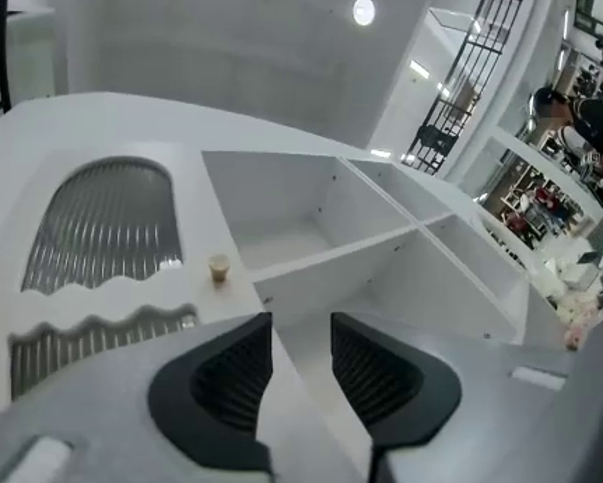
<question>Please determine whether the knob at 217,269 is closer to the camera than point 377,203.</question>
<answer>yes</answer>
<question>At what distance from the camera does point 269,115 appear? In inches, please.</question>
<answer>about 175.1 inches</answer>
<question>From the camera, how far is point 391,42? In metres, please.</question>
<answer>about 3.447 metres</answer>
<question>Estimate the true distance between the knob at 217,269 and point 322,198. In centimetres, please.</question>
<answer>about 53.6 centimetres</answer>
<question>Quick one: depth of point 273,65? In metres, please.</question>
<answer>about 3.586 metres</answer>
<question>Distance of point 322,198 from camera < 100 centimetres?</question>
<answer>yes</answer>
